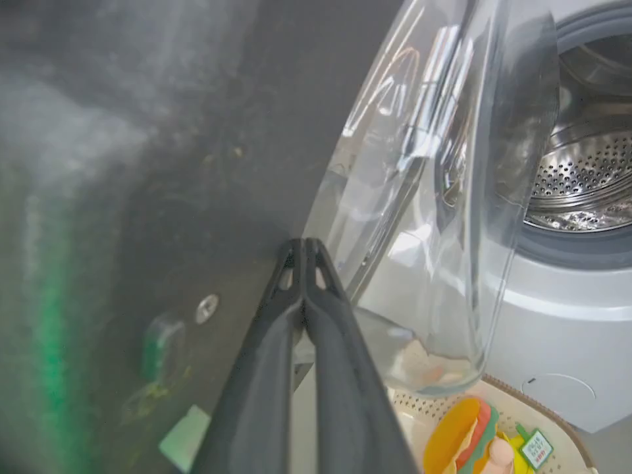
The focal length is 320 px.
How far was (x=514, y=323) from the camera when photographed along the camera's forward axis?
0.545 meters

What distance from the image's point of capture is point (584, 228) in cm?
46.9

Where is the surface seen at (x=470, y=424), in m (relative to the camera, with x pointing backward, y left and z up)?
(-0.482, -0.230, -0.280)

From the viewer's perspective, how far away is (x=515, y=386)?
616 millimetres

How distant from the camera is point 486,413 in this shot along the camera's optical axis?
0.488m

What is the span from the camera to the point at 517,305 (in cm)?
52.4

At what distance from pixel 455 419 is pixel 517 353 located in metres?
0.176

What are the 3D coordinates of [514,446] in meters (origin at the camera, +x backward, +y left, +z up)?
(-0.479, -0.297, -0.315)

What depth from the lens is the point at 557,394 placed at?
1.913ft

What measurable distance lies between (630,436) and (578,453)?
350mm

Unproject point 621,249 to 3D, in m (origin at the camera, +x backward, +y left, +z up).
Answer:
(-0.438, -0.426, -0.017)

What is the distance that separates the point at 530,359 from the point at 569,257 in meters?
0.210

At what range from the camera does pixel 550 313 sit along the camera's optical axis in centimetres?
50.8

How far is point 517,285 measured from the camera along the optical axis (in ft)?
1.724

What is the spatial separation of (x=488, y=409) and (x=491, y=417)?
0.038ft

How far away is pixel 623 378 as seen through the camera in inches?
19.98

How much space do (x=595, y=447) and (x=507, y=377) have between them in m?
0.231

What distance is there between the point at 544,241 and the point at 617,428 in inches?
19.89
